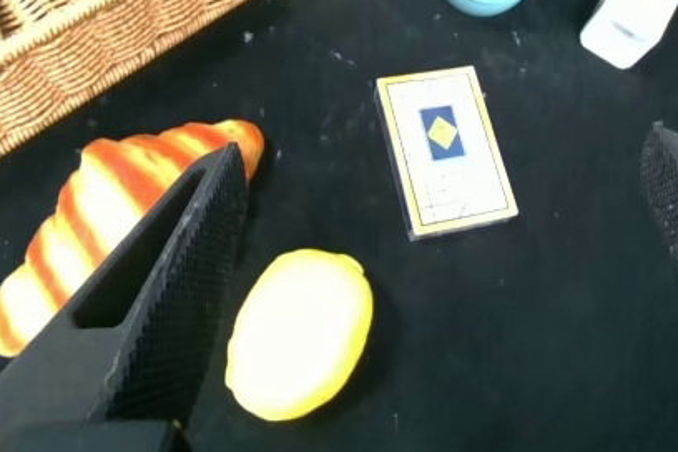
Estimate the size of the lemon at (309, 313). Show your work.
Actual size ~ 7.7 cm
Edge pixels: (258, 416), (339, 254)
Size in the image = sqrt((339 - 258)**2 + (416 - 254)**2) = 181 px
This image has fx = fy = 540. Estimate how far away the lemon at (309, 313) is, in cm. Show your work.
Distance from the camera = focal length * actual size / size in the image = 540 * 7.7 / 181 = 23.0 cm
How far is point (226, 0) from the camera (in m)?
0.330
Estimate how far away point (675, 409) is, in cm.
29.5
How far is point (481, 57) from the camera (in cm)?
35.8
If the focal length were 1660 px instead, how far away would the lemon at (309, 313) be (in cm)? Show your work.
Distance from the camera = focal length * actual size / size in the image = 1660 * 7.7 / 181 = 70.6 cm
